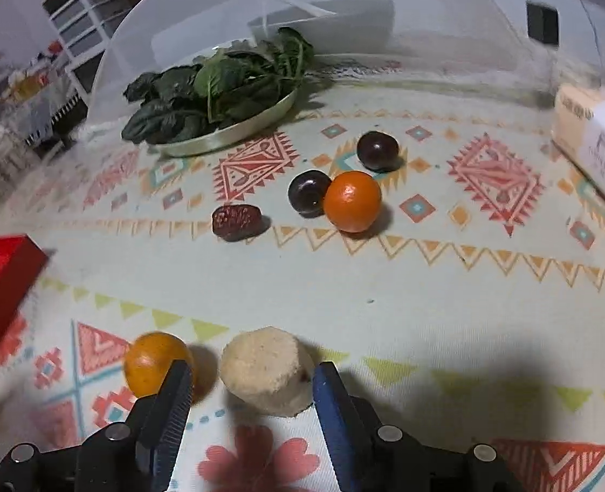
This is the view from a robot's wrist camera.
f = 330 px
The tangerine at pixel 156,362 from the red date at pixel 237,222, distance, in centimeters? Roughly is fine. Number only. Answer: 10
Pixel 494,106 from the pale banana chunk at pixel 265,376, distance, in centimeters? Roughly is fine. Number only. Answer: 31
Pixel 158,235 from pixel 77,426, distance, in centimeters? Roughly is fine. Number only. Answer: 14
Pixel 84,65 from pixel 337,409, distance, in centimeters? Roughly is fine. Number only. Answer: 176
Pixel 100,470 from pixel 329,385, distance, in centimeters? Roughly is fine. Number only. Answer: 7
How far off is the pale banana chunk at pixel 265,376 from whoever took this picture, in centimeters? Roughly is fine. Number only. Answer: 11
